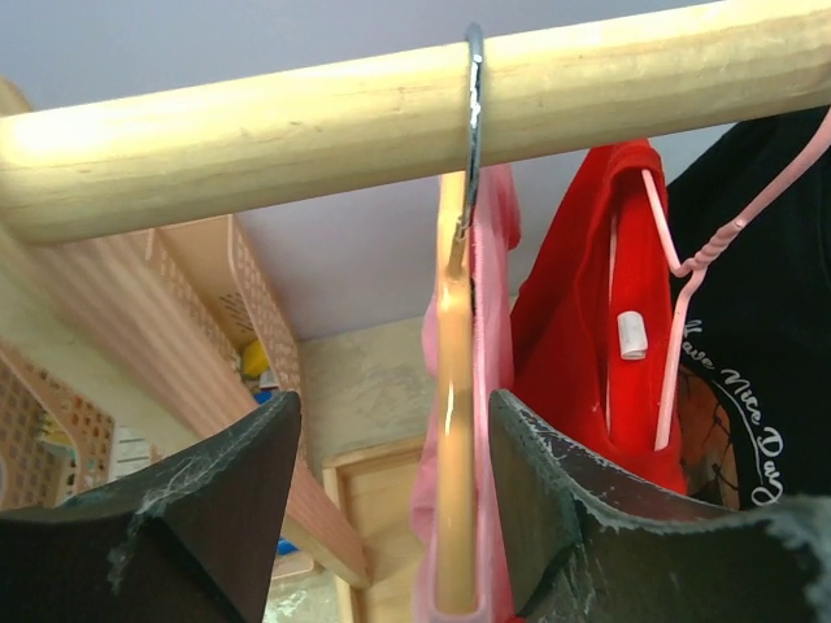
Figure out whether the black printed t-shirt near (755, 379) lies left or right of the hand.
right

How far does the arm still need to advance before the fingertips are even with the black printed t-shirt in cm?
about 13 cm

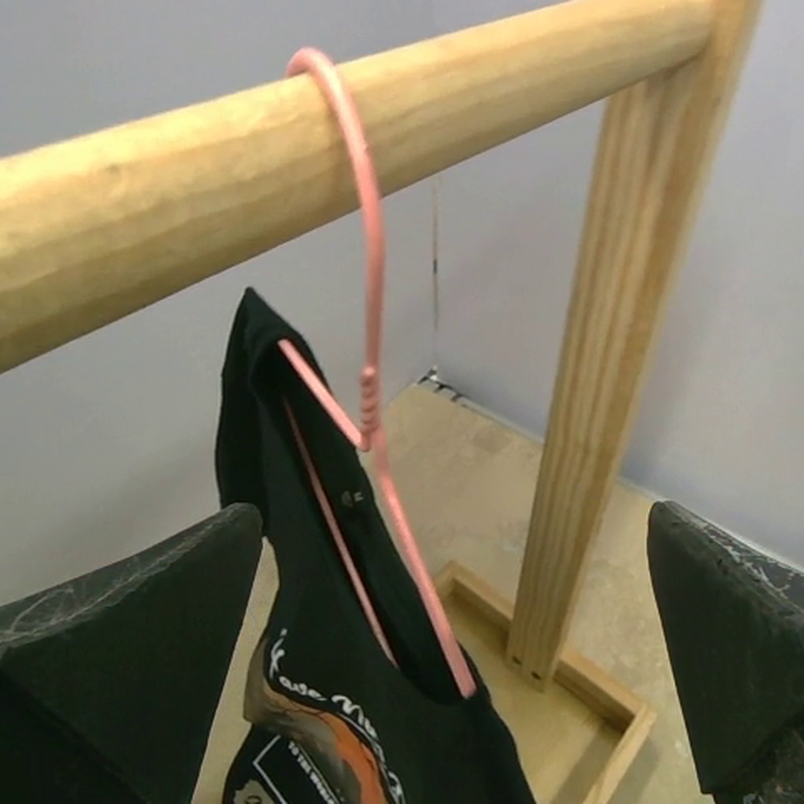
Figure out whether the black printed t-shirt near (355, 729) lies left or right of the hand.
left

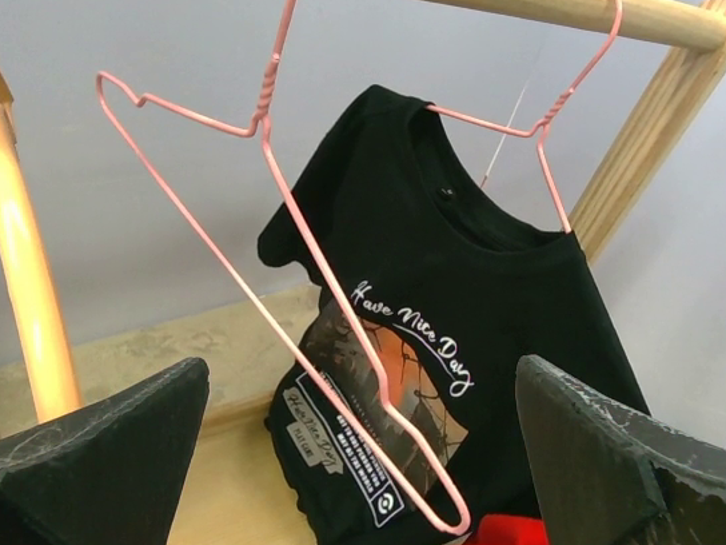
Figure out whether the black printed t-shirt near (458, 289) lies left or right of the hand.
right

